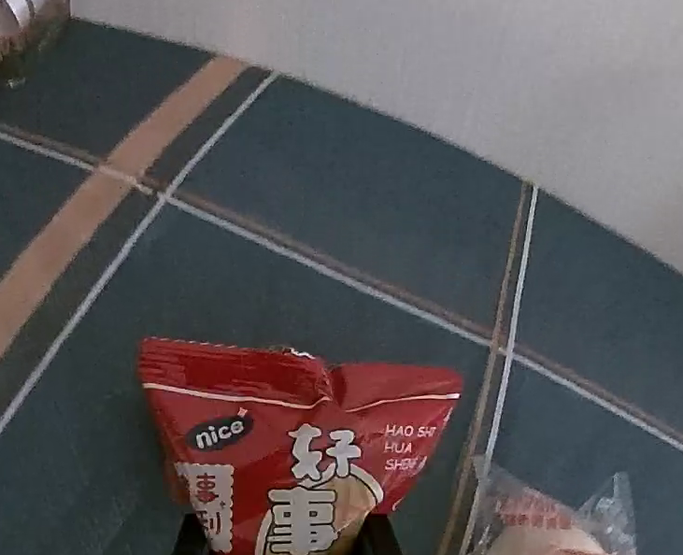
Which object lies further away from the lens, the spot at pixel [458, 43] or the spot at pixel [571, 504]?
the spot at pixel [458, 43]
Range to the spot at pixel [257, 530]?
0.101 meters
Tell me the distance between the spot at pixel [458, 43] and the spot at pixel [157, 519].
0.330 meters
